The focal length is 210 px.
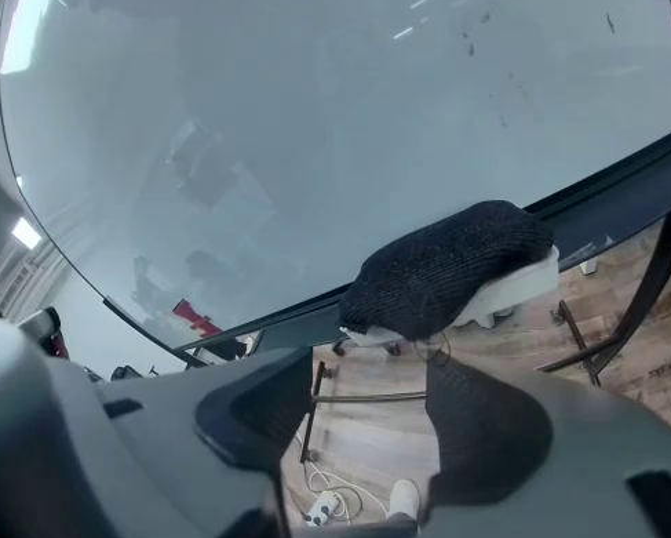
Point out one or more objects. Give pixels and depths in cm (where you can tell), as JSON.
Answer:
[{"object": "eraser", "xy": [451, 268]}, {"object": "whiteboard", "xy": [339, 71], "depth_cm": 7.2}, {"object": "narrow ledge", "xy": [630, 188]}]

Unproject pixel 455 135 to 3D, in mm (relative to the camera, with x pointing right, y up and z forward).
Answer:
(57, 65, 79)

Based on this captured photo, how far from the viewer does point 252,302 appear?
23.1 centimetres

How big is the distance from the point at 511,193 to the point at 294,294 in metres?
0.19

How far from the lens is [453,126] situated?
7.6 cm

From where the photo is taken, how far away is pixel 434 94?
69 mm

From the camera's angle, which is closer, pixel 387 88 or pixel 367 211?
pixel 387 88

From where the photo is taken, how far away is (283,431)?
0.228 feet

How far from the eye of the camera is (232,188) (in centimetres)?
13.0

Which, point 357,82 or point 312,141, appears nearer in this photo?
point 357,82

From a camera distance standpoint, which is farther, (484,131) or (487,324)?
(487,324)

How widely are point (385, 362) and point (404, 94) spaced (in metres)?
1.14

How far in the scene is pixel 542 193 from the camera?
8.2 cm

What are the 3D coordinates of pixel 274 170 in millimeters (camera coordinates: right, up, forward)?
(-37, 58, 116)

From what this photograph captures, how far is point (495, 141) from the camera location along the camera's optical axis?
0.07 m

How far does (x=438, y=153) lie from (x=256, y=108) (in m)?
0.10

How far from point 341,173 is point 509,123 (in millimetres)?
93

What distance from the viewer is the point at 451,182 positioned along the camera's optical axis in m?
0.10
